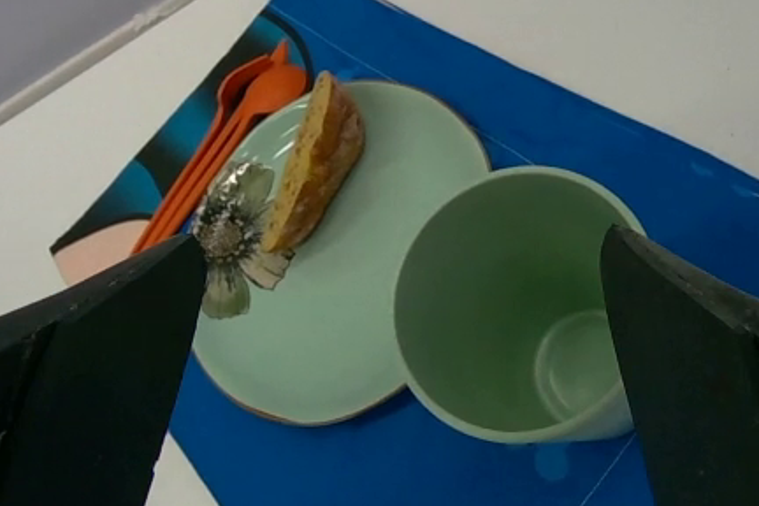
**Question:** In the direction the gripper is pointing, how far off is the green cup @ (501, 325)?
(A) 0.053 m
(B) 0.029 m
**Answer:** A

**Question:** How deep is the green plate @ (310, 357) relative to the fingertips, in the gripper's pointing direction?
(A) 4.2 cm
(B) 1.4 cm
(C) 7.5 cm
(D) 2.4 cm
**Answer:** C

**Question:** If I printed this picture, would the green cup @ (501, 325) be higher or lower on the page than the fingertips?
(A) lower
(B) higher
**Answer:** A

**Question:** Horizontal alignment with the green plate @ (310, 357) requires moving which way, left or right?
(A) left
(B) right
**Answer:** A

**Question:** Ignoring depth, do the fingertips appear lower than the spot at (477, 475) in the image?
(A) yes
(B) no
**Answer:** B

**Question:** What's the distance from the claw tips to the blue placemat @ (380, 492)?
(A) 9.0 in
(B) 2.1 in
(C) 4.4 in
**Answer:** A

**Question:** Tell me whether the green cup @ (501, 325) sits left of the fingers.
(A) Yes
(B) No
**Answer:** B

